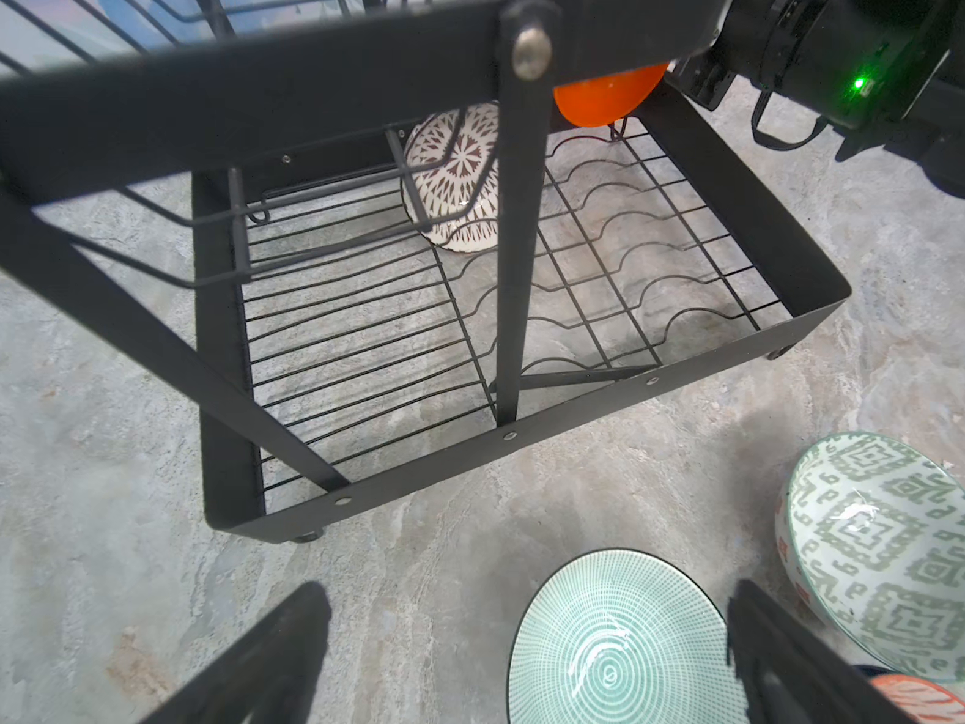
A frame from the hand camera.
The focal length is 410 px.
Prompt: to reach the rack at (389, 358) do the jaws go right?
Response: no

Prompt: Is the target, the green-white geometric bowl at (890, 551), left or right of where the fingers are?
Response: right

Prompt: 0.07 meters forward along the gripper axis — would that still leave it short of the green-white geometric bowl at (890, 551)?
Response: yes

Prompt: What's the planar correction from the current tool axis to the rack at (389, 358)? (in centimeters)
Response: left by 10.5 centimeters, down by 5.1 centimeters

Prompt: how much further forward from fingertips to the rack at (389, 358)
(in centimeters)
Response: approximately 22.9 centimeters

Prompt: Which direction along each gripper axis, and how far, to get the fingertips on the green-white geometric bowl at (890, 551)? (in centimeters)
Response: right by 23.4 centimeters, down by 12.9 centimeters, forward by 12.1 centimeters

